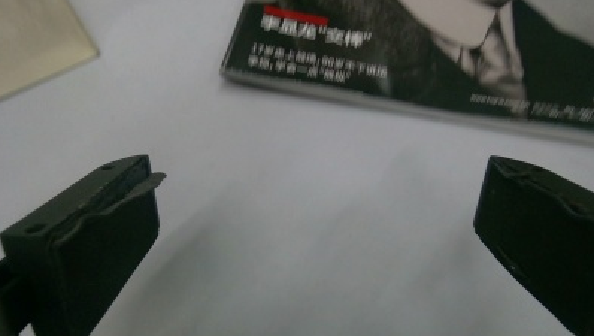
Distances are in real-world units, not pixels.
How much is the distance from the spot at (179, 157) to the spot at (141, 327)? Reply in plain English. The distance separating the spot at (179, 157) and the spot at (141, 327) is roughly 5.9 centimetres.
Depth-wise, which is further back, the spot at (130, 69) or the spot at (141, 327)? Reply in plain English. Between the spot at (130, 69) and the spot at (141, 327), the object deeper in the scene is the spot at (130, 69).
Range to the spot at (357, 61)? Reply in plain English. The spot at (357, 61) appears at a camera distance of 14.1 centimetres.
